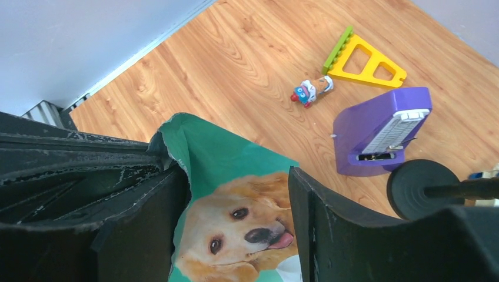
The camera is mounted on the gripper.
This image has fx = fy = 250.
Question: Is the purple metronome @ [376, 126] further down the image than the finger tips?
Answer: no

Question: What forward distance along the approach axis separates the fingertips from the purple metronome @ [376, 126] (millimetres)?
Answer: 118 mm

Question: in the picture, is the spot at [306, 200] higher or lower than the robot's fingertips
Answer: lower

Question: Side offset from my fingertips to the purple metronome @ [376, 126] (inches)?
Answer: 6.2 in right

